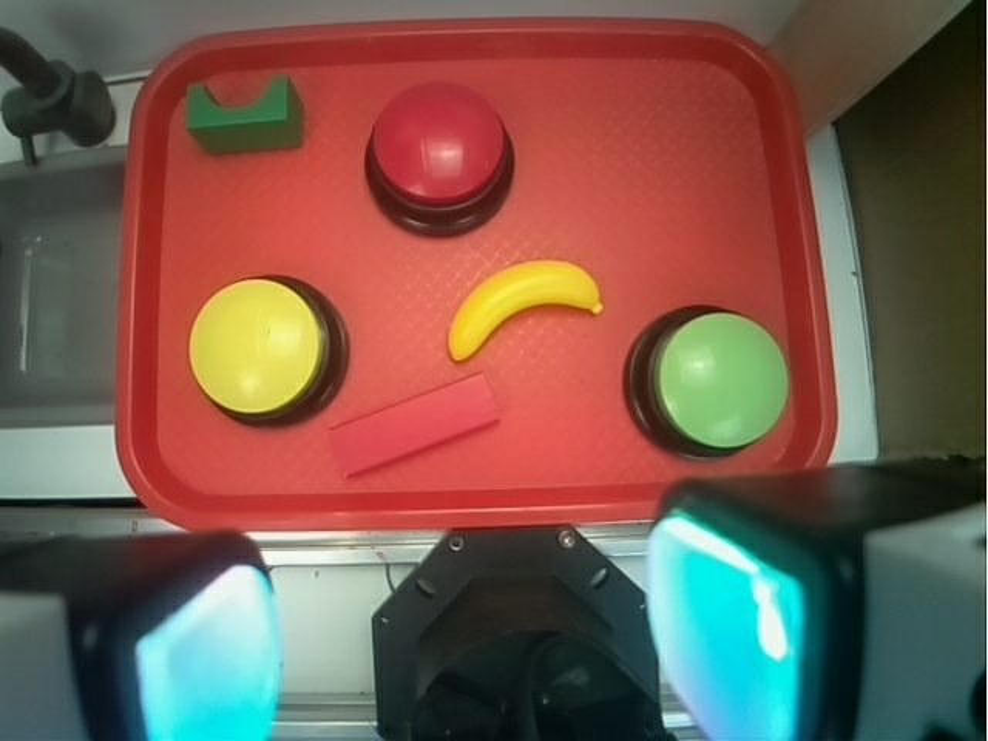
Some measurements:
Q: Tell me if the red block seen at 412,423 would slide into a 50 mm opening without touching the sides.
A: yes
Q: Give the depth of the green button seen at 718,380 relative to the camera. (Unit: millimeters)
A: around 257 mm
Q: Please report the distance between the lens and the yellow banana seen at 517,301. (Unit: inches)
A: around 10.9 in
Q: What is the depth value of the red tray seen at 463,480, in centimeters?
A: around 28.5 cm
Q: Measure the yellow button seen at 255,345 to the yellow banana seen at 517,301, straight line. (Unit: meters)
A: around 0.138 m
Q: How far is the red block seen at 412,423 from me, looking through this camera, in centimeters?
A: around 27.4 cm
